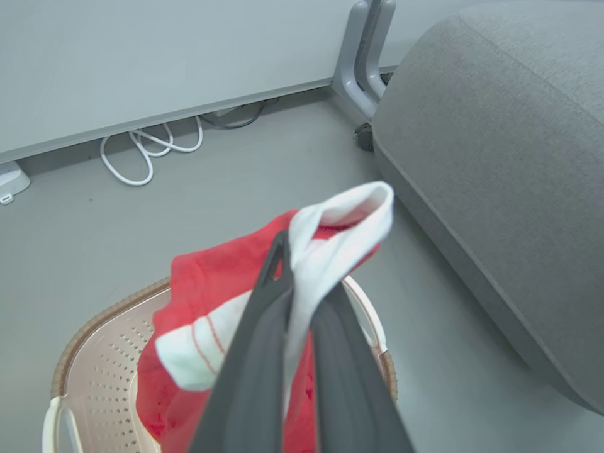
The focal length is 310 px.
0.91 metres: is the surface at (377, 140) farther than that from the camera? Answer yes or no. no
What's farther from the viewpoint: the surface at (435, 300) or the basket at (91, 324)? the surface at (435, 300)
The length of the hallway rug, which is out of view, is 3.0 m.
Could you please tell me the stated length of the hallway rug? 3.0 m
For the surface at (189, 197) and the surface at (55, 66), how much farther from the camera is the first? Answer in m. 0.156 metres
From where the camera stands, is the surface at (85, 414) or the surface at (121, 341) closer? the surface at (85, 414)
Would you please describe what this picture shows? A dark gripper holds a red and white piece of fabric above a light-coloured basket on a grey floor, with a grey upholstered piece of furniture on the right and a white panel behind.
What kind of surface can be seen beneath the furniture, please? A plain grey floor.
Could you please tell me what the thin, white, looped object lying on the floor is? It appears to be a white cable or cord.
